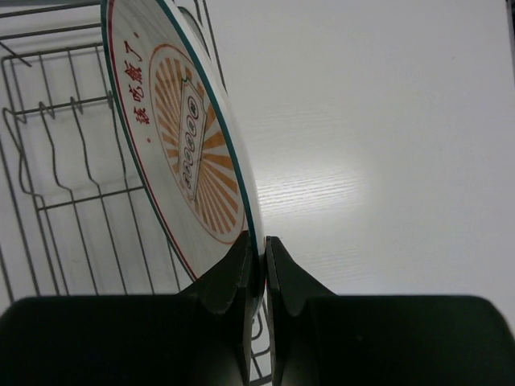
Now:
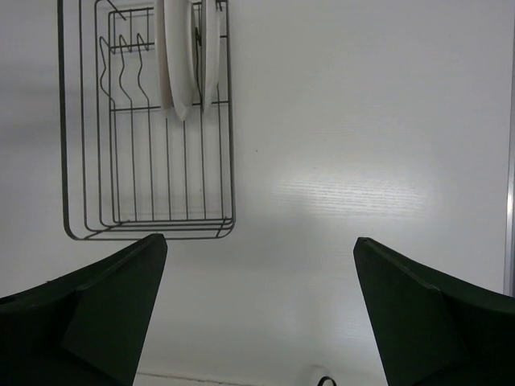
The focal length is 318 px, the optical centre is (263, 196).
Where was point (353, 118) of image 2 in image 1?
[374, 164]
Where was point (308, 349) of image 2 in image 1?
out of view
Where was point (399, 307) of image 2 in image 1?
on the gripper
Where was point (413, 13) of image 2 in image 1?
[414, 32]
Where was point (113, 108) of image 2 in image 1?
[43, 206]
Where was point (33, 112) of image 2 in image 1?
out of view
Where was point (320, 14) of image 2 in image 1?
[313, 41]
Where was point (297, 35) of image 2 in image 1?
[289, 70]
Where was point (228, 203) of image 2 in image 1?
hidden
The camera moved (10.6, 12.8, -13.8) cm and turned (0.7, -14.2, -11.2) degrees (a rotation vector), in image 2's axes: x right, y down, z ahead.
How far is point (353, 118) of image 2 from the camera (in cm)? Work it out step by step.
Match in image 1: (374, 164)
Lens distortion: small
Without the rotation = (374, 164) rotated by (-0.7, 14.2, 11.2) degrees = (477, 197)
Parallax in x = 477 − 353 = 124 px
Pixels from centre = 477 − 263 = 214 px
Depth = (focal length × move right − pixels from centre × move ahead) ÷ parallax = (318 × 10.6 − 214 × (-13.8)) ÷ 124 = (3370.8 − (-2953.2)) ÷ 124 = 6324 ÷ 124 = 51.0 cm
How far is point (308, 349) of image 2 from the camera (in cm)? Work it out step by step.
Match in image 1: out of view, so can't triangulate
Depth by eye ≈ 52.0 cm
